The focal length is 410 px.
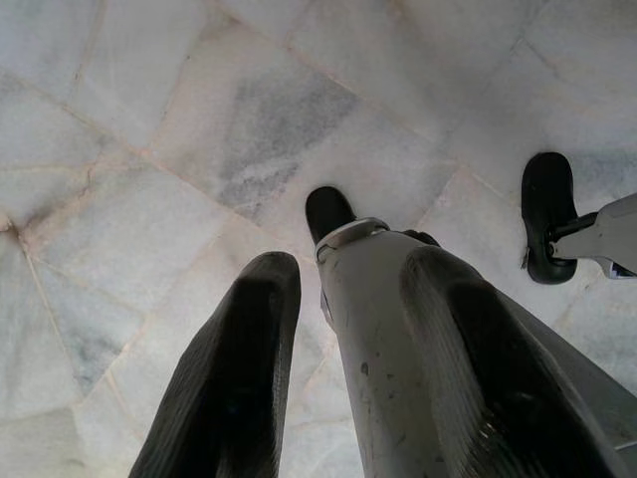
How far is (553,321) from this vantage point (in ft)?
2.16

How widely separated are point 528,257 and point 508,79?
27.5cm

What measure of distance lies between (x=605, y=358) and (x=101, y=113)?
35.78 inches

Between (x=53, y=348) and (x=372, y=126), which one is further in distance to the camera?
(x=53, y=348)

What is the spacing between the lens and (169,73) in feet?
2.02

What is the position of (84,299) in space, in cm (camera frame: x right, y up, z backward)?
(-39.8, -10.3, -67.5)

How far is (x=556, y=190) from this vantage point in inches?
23.49

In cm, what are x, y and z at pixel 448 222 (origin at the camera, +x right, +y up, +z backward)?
(20.1, 2.4, -63.6)

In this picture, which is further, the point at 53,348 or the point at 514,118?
the point at 53,348

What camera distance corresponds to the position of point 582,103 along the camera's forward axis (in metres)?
0.60

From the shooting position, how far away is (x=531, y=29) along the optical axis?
0.59 meters

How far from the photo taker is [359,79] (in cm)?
60.7

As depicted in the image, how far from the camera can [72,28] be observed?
616 mm

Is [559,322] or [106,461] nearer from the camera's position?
[559,322]

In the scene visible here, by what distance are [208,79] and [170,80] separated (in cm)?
5.9

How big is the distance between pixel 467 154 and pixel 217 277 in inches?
17.31

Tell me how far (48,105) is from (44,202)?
0.509 ft

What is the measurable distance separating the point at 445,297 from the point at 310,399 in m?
0.67

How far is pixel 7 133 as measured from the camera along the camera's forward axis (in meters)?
0.64

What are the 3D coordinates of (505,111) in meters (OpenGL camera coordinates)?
(0.280, 0.192, -0.609)

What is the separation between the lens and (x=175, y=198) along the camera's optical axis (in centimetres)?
64.3
